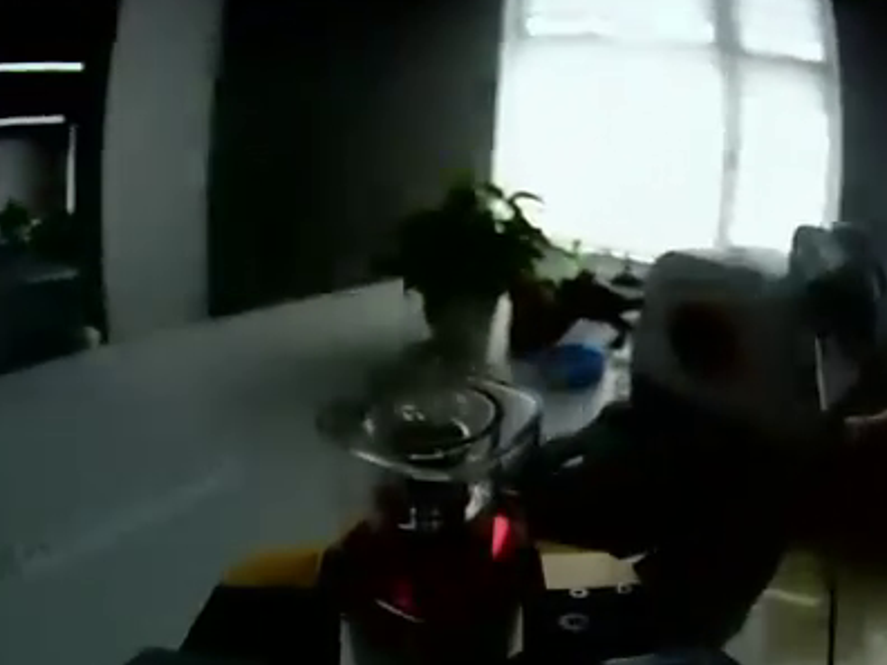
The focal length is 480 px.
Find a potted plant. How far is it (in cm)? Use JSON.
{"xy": [469, 249], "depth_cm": 88.4}
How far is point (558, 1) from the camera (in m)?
1.84
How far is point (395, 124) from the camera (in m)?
2.45
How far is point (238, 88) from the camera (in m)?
2.85
